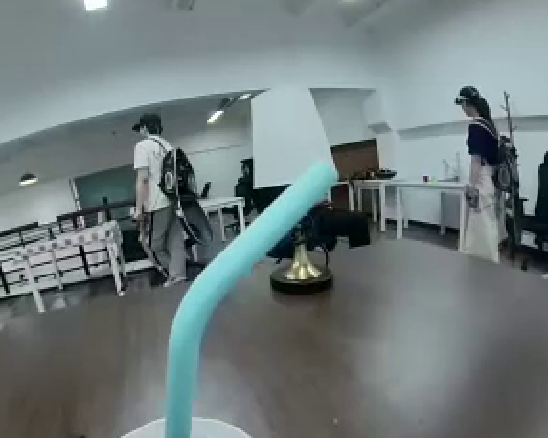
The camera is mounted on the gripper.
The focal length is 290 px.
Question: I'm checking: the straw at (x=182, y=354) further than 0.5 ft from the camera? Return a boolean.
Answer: False

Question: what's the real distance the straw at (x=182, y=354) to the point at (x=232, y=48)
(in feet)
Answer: 14.8

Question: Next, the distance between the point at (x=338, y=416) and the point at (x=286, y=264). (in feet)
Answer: 1.5

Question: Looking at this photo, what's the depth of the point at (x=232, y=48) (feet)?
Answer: 12.8

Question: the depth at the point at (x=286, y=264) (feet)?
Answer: 2.3

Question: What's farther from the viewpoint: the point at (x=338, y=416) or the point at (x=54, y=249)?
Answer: point at (x=54, y=249)

